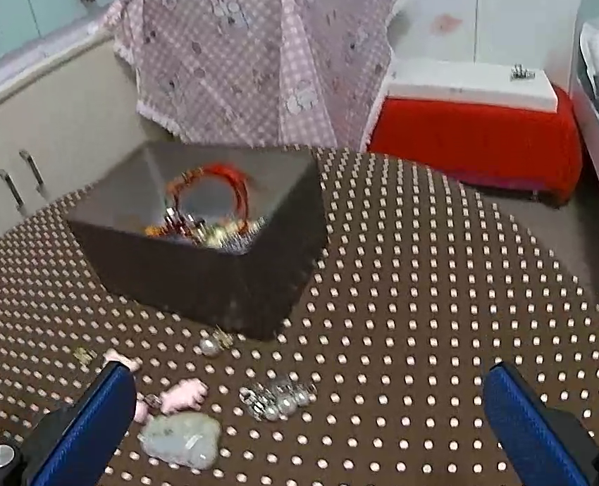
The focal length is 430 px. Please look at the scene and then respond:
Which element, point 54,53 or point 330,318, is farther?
point 54,53

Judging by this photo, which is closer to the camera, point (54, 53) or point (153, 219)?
point (153, 219)

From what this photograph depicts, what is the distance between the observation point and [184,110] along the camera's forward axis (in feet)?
3.600

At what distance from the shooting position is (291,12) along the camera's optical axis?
82.4cm

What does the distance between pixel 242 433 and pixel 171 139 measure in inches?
45.02

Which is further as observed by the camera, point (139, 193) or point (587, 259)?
point (587, 259)

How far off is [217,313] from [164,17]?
3.163 ft

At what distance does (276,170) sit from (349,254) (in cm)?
7.3

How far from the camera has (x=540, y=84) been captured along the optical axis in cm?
120.3

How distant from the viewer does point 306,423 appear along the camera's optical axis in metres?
0.199

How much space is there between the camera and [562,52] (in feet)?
4.093

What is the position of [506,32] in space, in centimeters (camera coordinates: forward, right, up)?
(129.6, 73.2, 75.4)

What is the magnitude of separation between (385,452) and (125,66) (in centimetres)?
110.8

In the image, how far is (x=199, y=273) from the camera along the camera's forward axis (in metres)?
0.220

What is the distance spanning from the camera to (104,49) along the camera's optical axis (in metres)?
0.928

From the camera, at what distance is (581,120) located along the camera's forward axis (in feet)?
3.885

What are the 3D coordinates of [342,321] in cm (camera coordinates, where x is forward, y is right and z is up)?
(24.3, 2.4, -4.4)
